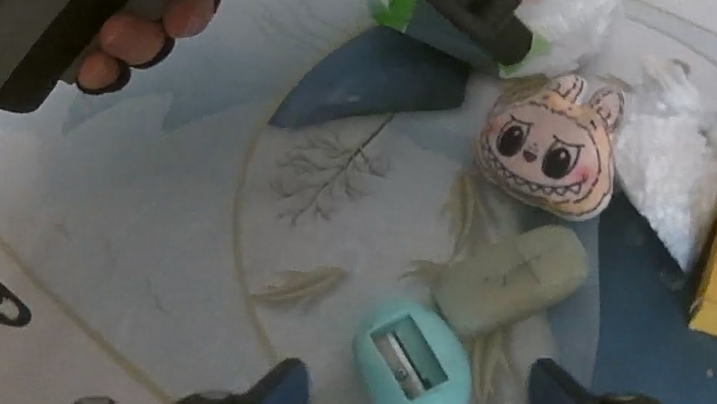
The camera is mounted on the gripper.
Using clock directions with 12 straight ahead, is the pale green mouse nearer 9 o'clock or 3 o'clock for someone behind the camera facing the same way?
3 o'clock
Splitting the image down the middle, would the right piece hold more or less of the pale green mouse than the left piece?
more
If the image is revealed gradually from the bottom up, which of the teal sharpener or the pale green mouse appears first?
the teal sharpener
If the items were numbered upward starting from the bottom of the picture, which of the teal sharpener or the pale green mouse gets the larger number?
the pale green mouse
